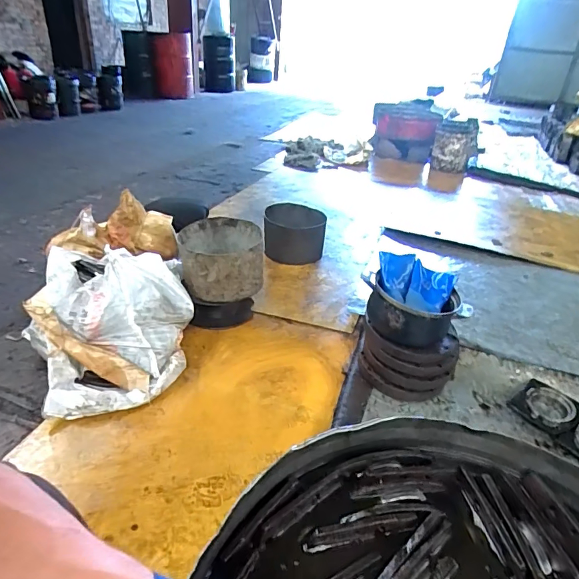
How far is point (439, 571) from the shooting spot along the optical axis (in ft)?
1.59

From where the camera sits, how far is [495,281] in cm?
182.9

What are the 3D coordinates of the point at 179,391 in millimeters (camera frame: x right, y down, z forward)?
(-304, 280, 1188)

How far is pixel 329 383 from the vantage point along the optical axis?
4.075ft

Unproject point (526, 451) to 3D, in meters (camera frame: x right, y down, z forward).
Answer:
(0.323, 0.221, 0.588)

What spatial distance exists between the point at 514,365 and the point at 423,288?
0.40 metres

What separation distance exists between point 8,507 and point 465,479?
0.53 meters

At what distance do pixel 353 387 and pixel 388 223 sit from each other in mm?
1316

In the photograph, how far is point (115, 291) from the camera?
116.9 centimetres

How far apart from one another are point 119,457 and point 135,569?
2.564 feet

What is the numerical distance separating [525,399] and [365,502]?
0.83 m

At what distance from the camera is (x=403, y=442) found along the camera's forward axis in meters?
0.63

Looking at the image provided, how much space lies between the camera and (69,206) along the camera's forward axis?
2.09m

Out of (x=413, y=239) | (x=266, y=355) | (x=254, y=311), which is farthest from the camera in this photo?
(x=413, y=239)

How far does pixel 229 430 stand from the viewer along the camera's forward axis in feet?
3.54

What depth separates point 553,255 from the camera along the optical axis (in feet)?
6.79

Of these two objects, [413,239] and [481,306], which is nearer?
[481,306]

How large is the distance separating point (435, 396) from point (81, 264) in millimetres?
1040

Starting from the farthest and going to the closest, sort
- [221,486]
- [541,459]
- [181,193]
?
[181,193]
[221,486]
[541,459]

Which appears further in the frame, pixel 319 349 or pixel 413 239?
pixel 413 239

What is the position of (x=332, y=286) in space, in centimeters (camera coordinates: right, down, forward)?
(16.9, -1.2, 169.0)

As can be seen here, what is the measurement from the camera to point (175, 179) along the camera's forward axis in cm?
244.4

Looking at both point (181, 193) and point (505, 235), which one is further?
point (181, 193)
